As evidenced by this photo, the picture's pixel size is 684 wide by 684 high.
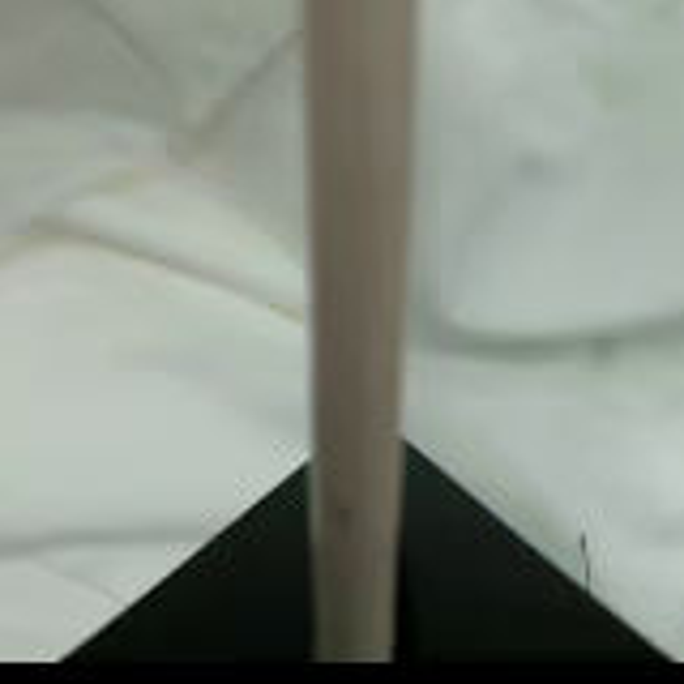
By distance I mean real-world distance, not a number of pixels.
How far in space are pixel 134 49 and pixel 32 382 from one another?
91 millimetres

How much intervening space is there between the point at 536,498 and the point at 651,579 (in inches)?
1.90

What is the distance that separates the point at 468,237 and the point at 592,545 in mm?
103

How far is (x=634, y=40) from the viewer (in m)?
0.311

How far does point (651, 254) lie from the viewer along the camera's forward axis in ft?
1.025

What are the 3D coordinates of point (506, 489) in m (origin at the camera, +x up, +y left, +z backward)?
(-0.044, -0.049, -0.308)

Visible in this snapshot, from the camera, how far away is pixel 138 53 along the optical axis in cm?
26.9

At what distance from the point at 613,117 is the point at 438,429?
10.8 centimetres

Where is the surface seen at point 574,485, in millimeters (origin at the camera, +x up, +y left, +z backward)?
(-44, -71, -315)

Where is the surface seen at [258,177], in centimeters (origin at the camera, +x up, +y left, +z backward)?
(4.5, 2.3, -28.0)

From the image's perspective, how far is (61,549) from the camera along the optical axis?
272 millimetres

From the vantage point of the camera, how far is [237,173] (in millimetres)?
279

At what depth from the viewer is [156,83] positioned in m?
0.271

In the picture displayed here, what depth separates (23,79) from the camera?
0.855 ft

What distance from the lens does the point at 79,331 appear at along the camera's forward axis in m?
0.270

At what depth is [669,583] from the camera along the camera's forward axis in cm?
32.5

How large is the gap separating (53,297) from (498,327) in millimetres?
126

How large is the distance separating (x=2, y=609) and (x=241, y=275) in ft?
0.353
